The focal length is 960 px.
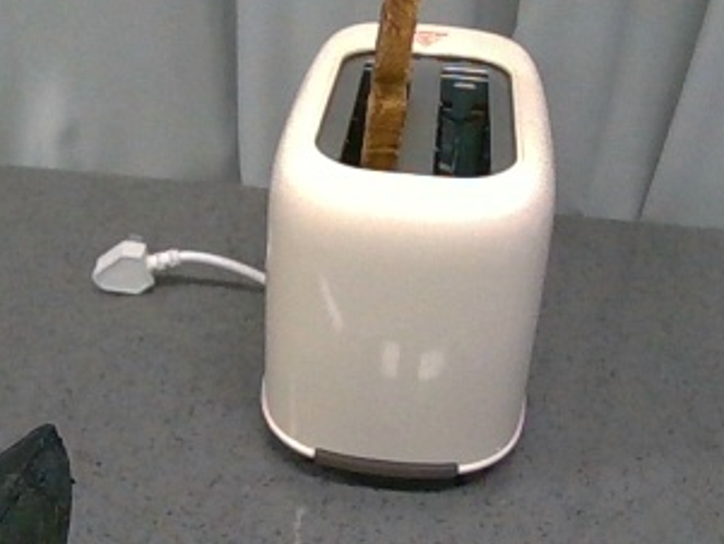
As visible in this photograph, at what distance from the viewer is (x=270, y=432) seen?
507 mm

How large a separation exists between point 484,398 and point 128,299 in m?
0.26

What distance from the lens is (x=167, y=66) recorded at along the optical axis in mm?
708

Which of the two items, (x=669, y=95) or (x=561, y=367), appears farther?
(x=669, y=95)

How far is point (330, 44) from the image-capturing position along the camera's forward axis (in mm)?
521

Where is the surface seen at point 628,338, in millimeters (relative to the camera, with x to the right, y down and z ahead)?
(167, 41, 596)

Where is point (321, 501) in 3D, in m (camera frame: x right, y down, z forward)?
(-0.020, 0.112, 0.467)

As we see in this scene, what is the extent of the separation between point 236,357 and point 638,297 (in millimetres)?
269

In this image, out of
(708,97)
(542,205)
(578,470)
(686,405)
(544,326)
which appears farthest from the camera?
(708,97)

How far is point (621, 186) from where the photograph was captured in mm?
716

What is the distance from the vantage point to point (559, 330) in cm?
59.7

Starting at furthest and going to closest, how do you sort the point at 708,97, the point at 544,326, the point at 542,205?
the point at 708,97
the point at 544,326
the point at 542,205

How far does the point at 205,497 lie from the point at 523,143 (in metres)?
0.23

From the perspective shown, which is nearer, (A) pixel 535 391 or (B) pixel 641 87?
(A) pixel 535 391

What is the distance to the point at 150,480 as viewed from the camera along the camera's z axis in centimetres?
47.4

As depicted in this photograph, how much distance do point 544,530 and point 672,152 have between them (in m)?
0.34

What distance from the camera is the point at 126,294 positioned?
0.61 meters

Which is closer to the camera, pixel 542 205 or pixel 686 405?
pixel 542 205

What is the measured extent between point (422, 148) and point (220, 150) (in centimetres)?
33.7

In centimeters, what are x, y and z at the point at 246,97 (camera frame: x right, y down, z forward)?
(-8.4, -12.7, 70.6)

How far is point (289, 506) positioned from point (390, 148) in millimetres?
180

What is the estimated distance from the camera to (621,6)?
639 millimetres

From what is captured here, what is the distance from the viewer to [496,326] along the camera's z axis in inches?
16.76
